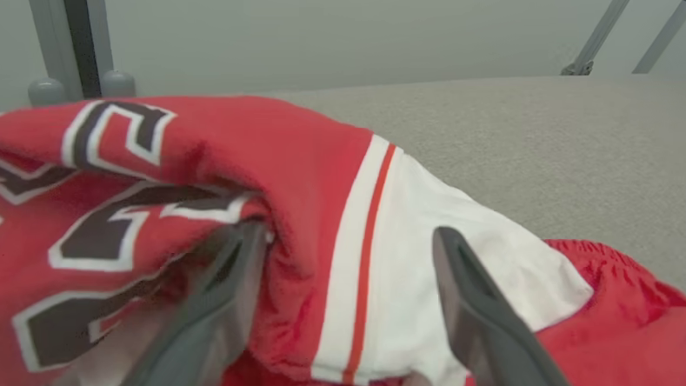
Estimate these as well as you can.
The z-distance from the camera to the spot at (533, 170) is 333 millimeters.
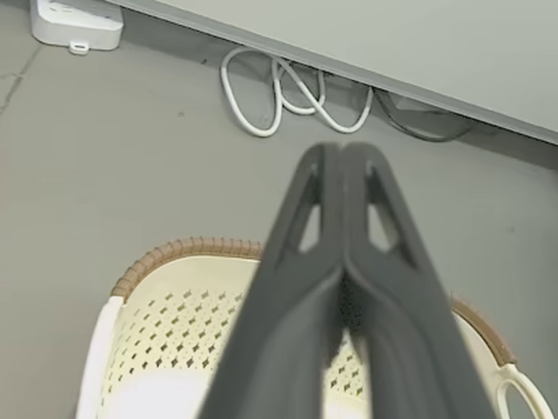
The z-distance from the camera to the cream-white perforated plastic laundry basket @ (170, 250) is 448 millimeters.
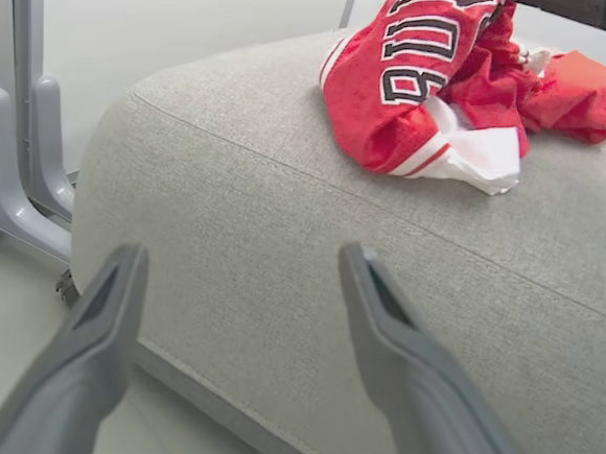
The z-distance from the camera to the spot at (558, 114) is 436 millimeters.
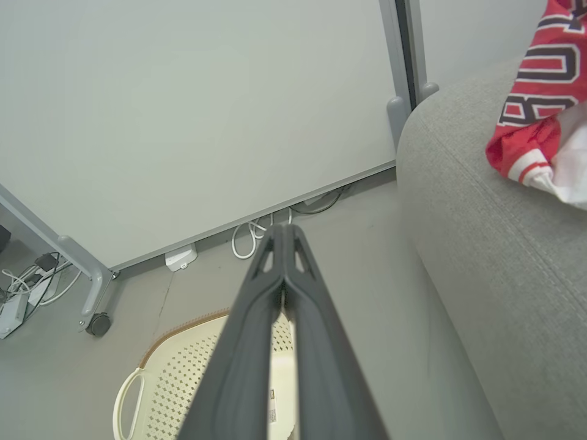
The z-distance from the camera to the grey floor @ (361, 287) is 636 millimeters.
